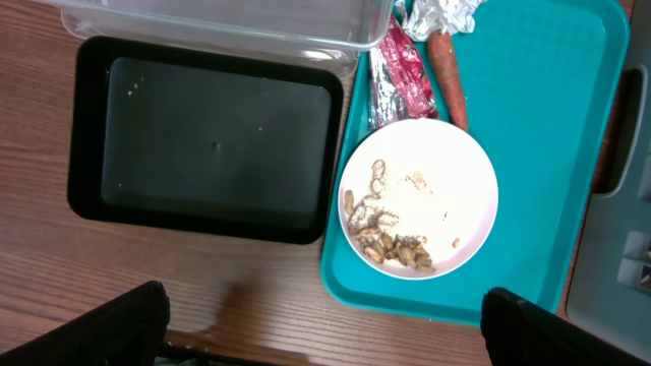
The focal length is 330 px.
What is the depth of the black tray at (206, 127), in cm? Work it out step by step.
Real span: about 27.7 cm
Edge pixels: (73, 125), (335, 156)
Span in the image = sqrt((335 - 73)^2 + (156 - 125)^2) = 264 px
Depth = focal length * real span / span in the image = 330 * 27.7 / 264 = 34.6 cm
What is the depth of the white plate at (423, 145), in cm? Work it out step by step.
Real span: about 18.5 cm
Edge pixels: (418, 120), (418, 279)
Span in the image = 279 - 120 = 159 px
Depth = focal length * real span / span in the image = 330 * 18.5 / 159 = 38.4 cm
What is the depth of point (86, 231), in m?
0.378
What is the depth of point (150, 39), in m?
0.344
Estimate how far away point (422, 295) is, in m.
0.413
